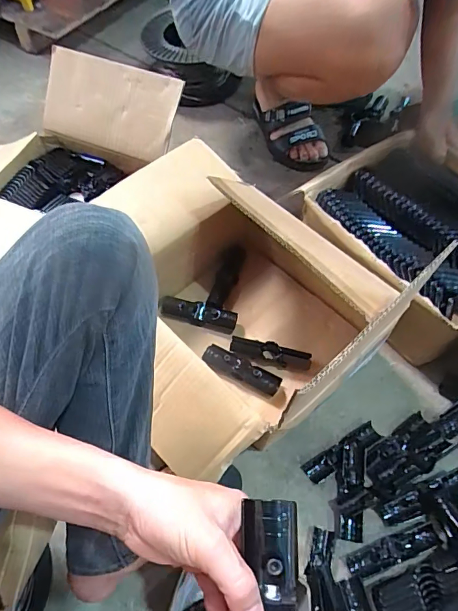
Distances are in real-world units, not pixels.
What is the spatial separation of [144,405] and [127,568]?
22.1cm

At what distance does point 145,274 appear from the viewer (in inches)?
14.86

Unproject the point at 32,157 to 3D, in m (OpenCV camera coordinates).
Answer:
(-0.393, -0.291, 0.841)

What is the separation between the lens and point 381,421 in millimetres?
656

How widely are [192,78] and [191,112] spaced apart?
71mm

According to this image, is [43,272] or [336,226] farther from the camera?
[336,226]

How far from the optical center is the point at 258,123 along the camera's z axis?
3.354ft

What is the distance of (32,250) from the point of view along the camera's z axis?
0.34 metres

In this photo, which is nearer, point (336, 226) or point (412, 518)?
point (412, 518)

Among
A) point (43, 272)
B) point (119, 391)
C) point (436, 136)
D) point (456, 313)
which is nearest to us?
point (43, 272)

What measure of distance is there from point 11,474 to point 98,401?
0.368 ft

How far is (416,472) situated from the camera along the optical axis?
1.982ft

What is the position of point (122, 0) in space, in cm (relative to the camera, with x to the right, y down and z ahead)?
(-29.4, -81.2, 121.0)

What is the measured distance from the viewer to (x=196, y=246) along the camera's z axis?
736 mm

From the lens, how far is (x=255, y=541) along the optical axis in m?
0.27

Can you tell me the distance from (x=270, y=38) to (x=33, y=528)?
763 mm

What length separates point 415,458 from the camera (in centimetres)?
61.8

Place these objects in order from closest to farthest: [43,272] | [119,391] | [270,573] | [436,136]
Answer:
1. [270,573]
2. [43,272]
3. [119,391]
4. [436,136]

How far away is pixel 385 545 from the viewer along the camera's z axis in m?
0.56

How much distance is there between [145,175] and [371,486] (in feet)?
1.96

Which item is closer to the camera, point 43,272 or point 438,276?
point 43,272

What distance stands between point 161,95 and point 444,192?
1.685 ft

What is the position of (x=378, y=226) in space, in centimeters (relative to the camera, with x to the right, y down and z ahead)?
(23.9, -12.4, 73.1)
